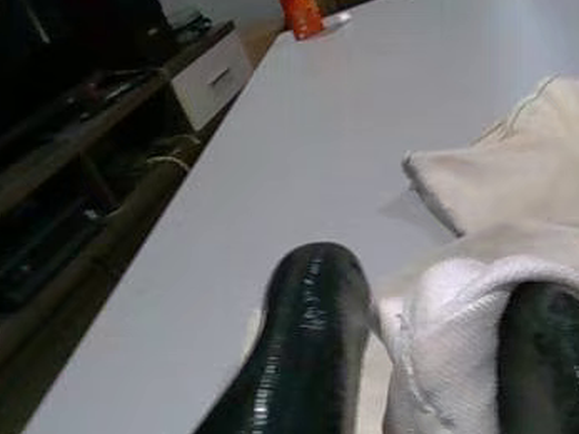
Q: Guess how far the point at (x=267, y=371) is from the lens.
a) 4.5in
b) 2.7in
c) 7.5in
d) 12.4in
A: b
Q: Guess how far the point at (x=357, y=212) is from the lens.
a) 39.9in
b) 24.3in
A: b
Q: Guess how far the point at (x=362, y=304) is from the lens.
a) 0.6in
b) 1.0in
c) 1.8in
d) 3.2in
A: d
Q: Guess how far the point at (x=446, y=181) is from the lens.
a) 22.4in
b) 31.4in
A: a
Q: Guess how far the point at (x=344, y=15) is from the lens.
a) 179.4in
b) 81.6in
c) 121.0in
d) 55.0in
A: d
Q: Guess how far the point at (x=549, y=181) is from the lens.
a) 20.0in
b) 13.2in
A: a
